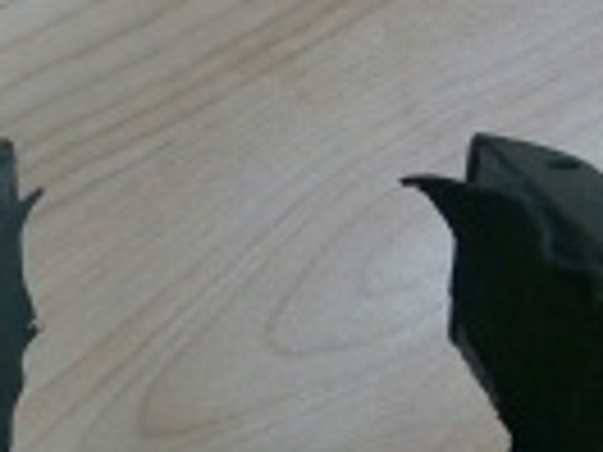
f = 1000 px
Which is farther from the spot the photo was taken from, pixel (395,404) or pixel (545,171)?

pixel (395,404)

Is it pixel (285,189) or pixel (486,331) that's farther from the camera?

pixel (285,189)

Estimate how far pixel (395,404) lies from pixel (545,171) in the physical scene. (Unit: mm) Just the number.

108

